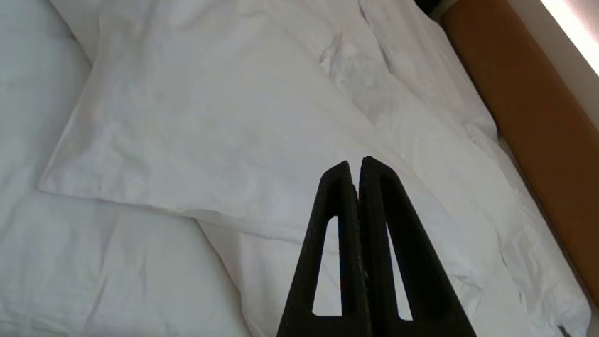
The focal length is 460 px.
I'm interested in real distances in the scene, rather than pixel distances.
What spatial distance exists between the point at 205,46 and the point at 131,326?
11.38 inches

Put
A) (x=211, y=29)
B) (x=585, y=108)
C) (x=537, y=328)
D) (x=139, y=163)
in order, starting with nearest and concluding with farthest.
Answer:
1. (x=139, y=163)
2. (x=211, y=29)
3. (x=537, y=328)
4. (x=585, y=108)

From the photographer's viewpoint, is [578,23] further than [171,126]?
Yes

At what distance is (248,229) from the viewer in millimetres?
479

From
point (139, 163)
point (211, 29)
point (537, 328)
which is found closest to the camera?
point (139, 163)

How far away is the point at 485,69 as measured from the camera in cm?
205.2

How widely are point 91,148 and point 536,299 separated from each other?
1.252 meters

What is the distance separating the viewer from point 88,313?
0.405 metres

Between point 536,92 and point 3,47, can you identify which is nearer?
point 3,47

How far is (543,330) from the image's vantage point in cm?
122.9

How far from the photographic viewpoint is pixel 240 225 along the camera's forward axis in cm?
47.5

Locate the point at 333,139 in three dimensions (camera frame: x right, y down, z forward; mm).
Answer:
(42, -35, 574)

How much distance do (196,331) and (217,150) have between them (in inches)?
7.50

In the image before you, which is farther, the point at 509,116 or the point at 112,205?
the point at 509,116

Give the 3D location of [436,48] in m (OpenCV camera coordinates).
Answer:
(0.565, -0.491, 1.912)

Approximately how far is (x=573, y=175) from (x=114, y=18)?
1.641m

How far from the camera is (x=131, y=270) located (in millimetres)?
437

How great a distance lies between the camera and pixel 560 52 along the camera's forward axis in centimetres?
186.8

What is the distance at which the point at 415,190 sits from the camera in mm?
652

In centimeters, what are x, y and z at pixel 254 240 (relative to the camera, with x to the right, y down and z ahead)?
(-4.7, 7.6, 48.4)

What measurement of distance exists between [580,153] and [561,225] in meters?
0.274

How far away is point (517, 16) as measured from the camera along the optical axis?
2.036m

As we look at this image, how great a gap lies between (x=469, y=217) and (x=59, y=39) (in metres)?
0.751
